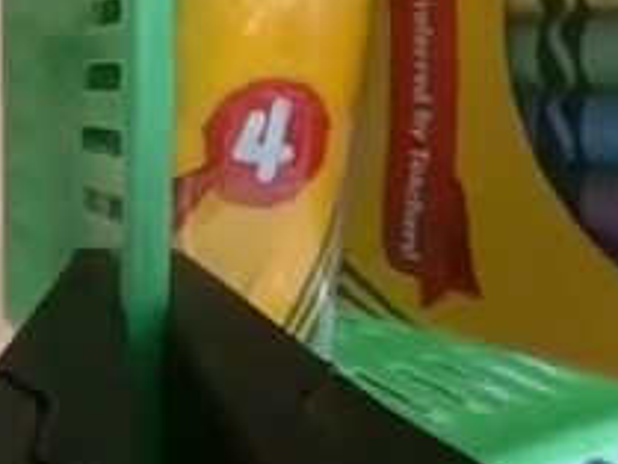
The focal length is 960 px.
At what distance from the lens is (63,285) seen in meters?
0.091

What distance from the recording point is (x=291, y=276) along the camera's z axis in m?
0.133

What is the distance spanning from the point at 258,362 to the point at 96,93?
0.037 metres

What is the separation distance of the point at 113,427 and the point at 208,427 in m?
0.012

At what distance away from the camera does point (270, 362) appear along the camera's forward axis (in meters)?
0.080

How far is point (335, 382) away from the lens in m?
0.078

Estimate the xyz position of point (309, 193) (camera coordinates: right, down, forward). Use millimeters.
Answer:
(0, -5, 134)

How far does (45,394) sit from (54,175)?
0.048 metres

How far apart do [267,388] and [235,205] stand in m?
0.053

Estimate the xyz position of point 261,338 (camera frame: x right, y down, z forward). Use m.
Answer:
(-0.004, 0.009, 0.084)

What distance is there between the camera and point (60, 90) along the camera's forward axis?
0.109 m

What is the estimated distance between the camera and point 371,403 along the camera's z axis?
0.075 m

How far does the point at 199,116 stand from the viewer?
120 millimetres

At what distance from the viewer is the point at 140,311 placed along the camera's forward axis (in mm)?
90

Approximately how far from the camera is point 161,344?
8.9 centimetres

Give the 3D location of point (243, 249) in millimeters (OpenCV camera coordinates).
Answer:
(-9, 2, 127)
